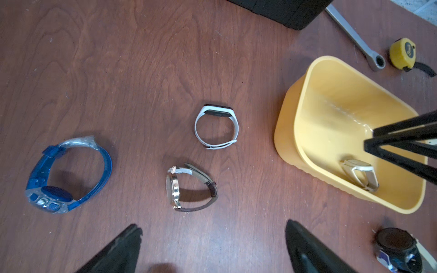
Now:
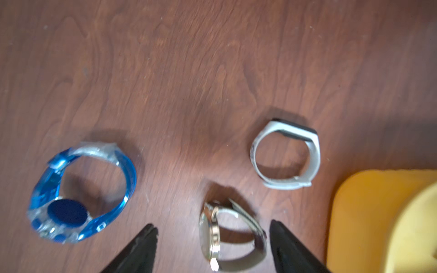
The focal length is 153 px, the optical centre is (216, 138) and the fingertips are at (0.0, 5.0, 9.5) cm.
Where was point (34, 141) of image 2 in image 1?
[23, 149]
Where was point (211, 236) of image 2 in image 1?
[172, 186]
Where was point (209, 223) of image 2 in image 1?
[170, 178]
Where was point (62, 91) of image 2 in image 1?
[49, 110]
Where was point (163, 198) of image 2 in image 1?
[135, 175]
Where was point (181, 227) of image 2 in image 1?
[153, 196]
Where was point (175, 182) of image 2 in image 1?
[143, 161]
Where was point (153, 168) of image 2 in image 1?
[125, 154]
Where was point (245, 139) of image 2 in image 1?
[189, 122]
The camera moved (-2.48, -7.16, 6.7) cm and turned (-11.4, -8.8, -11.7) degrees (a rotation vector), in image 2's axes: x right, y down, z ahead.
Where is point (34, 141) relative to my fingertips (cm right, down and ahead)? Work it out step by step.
Match in image 1: (23, 149)
Lens distortion: small
Corrected for the turn = (23, 149) rotated by (11.4, 8.8, 11.7) degrees = (74, 87)
Shift in y = 87 - 141 = -54 px
Pixels from centre = 87 - 138 = -51 px
Depth = (focal length * move down - pixels from centre * move ahead) / shift = (153 * (-7.16) - (-51) * 6.7) / (-54) = (-1095.48 - (-341.7)) / (-54) = -753.78 / (-54) = 14.0 cm
Right of the camera = (x - centre x) * depth / focal length = (34 - 216) * 14.0 / 153 = -16.7 cm
Down from the camera = (y - centre y) * depth / focal length = (141 - 138) * 14.0 / 153 = 0.3 cm
From the fingertips = (right, down, depth) - fingertips = (-16.7, 0.3, 14.0) - (0.0, 5.0, 9.5) = (-16.7, -4.7, 4.5) cm
Is that point where the fingertips would close? no
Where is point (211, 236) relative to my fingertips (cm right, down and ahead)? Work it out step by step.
Match in image 1: (172, 186)
Lens distortion: small
Corrected for the turn = (172, 186) rotated by (11.4, 8.8, 11.7) degrees = (192, 146)
Shift in y = 146 - 236 = -90 px
Pixels from centre = 146 - 138 = 8 px
Depth = (focal length * move down - pixels from centre * move ahead) / shift = (153 * (-7.16) - 8 * 6.7) / (-90) = (-1095.48 - 53.6) / (-90) = -1149.08 / (-90) = 12.8 cm
Right of the camera: about -0.4 cm
Down from the camera: about 7.7 cm
From the fingertips = (right, down, depth) - fingertips = (-0.4, 7.7, 12.8) - (0.0, 5.0, 9.5) = (-0.4, 2.7, 3.3) cm
Is that point where the fingertips would close? no
